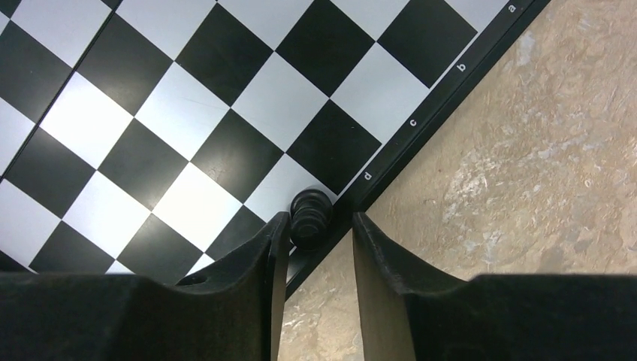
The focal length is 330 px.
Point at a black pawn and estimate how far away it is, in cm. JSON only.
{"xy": [310, 208], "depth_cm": 13.9}
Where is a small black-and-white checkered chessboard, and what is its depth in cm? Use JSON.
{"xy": [233, 101], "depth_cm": 14.6}
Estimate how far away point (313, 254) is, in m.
0.159
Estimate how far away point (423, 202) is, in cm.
17.0
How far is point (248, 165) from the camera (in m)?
0.150
